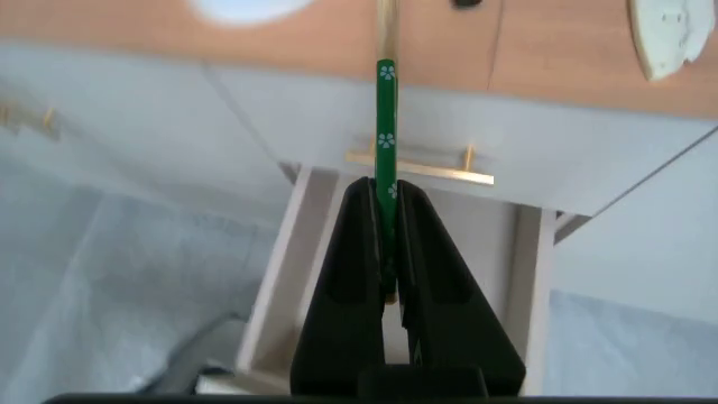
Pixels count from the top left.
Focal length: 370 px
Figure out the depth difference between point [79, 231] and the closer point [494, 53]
0.873m, approximately.
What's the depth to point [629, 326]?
The camera is 0.799m from point [629, 326].
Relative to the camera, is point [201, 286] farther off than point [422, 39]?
yes
